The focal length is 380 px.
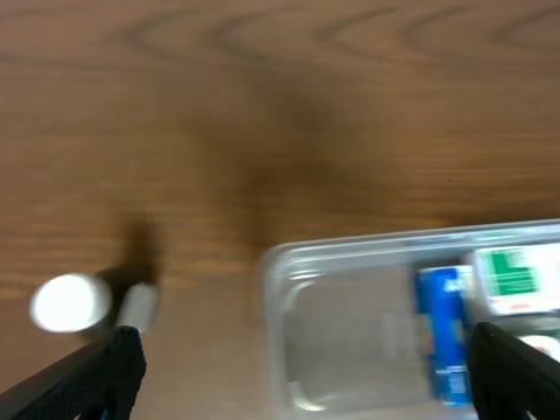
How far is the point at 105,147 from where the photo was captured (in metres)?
0.351

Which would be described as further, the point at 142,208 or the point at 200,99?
the point at 200,99

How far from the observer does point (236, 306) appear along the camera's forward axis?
12.38 inches

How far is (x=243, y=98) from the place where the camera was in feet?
1.216

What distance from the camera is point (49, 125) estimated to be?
1.165 ft

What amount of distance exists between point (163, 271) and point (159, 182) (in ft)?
0.261

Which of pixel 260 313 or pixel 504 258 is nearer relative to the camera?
pixel 504 258

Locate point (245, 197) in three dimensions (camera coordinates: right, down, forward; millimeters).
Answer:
(-31, -11, 342)

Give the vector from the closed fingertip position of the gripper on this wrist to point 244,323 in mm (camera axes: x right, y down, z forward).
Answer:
(-32, 59, 216)

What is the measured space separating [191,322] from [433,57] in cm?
35.4

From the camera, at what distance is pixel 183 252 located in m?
0.326

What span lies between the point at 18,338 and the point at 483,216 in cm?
40.8

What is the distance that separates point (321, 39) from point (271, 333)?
0.296 m

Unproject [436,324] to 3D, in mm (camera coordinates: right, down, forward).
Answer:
(121, 88, 285)

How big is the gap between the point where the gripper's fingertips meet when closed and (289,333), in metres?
0.225

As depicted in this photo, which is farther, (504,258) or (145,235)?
(145,235)

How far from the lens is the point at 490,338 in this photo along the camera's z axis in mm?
77

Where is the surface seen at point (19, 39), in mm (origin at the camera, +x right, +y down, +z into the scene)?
(-256, -168, 380)

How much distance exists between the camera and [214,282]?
12.57 inches

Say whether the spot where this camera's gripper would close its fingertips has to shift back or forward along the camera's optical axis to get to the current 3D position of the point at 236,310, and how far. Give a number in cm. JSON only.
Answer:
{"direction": "forward", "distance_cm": 21.8}

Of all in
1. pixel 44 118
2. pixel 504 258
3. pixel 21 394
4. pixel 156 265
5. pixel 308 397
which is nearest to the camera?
pixel 21 394

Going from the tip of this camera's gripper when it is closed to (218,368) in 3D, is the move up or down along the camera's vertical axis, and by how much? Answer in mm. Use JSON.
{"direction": "down", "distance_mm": 91}

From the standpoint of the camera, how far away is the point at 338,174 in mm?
351

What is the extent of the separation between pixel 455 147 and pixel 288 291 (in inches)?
8.45

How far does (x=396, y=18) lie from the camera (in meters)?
0.406

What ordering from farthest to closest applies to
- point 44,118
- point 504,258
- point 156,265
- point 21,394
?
1. point 44,118
2. point 156,265
3. point 504,258
4. point 21,394
